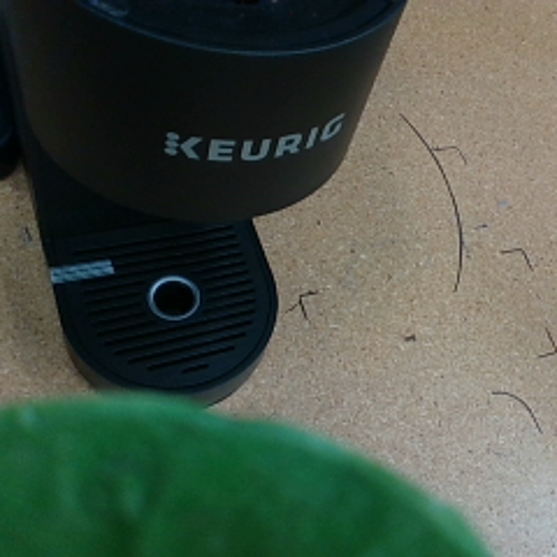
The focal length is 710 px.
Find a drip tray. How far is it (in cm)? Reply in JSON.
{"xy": [168, 305], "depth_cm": 40.3}
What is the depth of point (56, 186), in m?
0.364
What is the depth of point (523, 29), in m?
0.667
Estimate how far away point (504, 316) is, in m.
0.500
